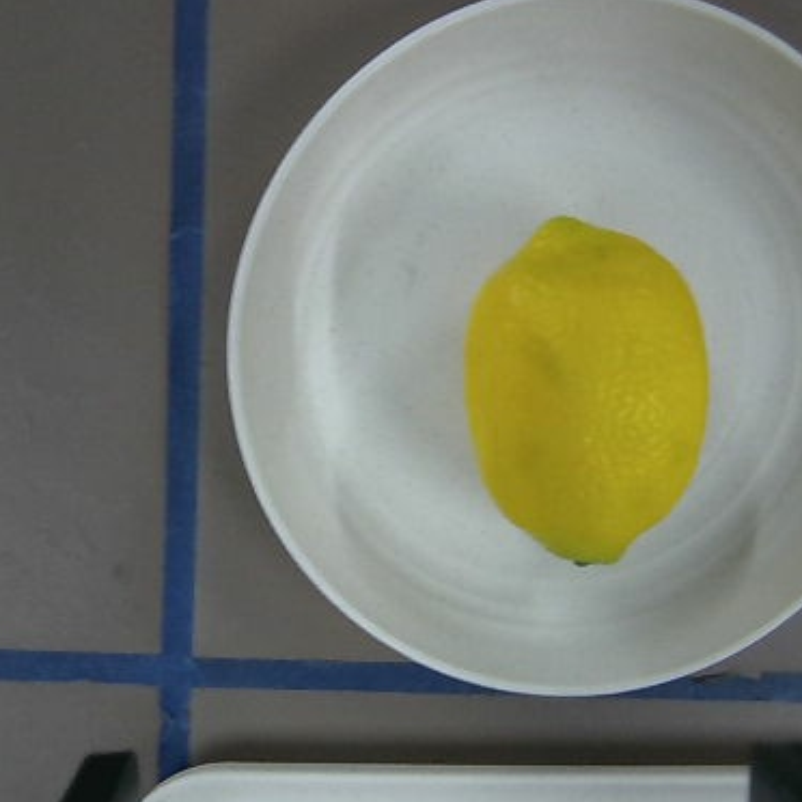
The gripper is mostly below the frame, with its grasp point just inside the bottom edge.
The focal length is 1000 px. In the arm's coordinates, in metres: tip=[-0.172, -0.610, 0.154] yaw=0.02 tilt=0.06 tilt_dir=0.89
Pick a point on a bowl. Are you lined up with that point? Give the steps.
Bowl: pixel (630, 108)
Where the gripper would land: (388, 573)
Offset right in the image ≈ 0.073 m
Offset up in the image ≈ 0.135 m
Image right, in the arm's axes = (cos(yaw), sin(yaw)) = (cos(0.02), sin(0.02)) = (1.000, 0.020)
Image up, in the arm's axes = (-sin(yaw), cos(yaw)) = (-0.020, 1.000)
Move = offset right × image right + offset up × image up = 0.073 × (1.000, 0.020) + 0.135 × (-0.020, 1.000) = (0.070, 0.136) m
Goal = tip + move = (-0.172, -0.610) + (0.070, 0.136) = (-0.102, -0.474) m
Length of the move = √(0.070² + 0.136²) = 0.153 m
Lined up (within 0.02 m)? 0.153 ≥ 0.02, so no
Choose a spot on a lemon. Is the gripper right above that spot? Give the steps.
Lemon: pixel (587, 365)
Where the gripper would land: (388, 573)
Offset right in the image ≈ 0.046 m
Offset up in the image ≈ 0.062 m
Image right, in the arm's axes = (cos(yaw), sin(yaw)) = (cos(0.02), sin(0.02)) = (1.000, 0.020)
Image up, in the arm's axes = (-sin(yaw), cos(yaw)) = (-0.020, 1.000)
Move = offset right × image right + offset up × image up = 0.046 × (1.000, 0.020) + 0.062 × (-0.020, 1.000) = (0.045, 0.063) m
Goal = tip + move = (-0.172, -0.610) + (0.045, 0.063) = (-0.127, -0.547) m
Length of the move = √(0.045² + 0.063²) = 0.077 m
Lined up (within 0.02 m)? 0.077 ≥ 0.02, so no
